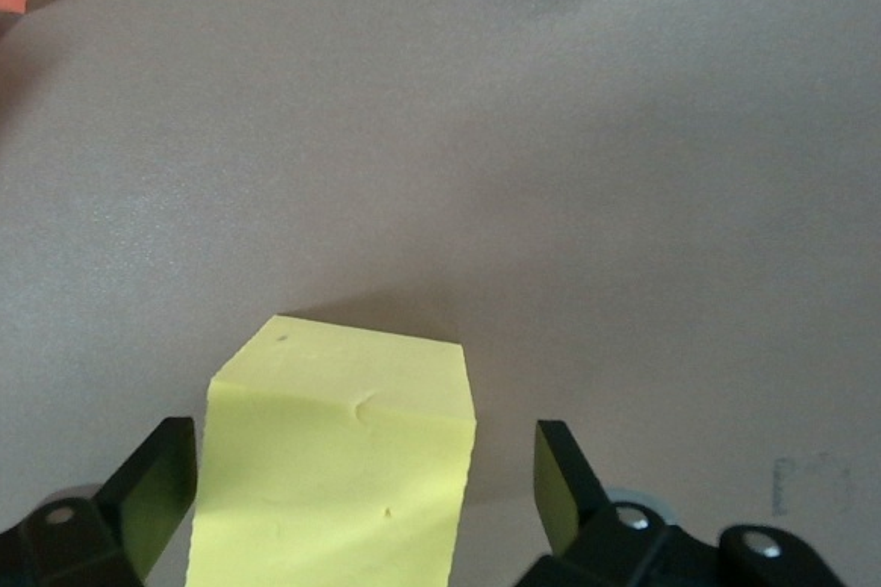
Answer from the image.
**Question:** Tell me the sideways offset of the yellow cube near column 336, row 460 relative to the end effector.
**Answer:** left 0.004 m

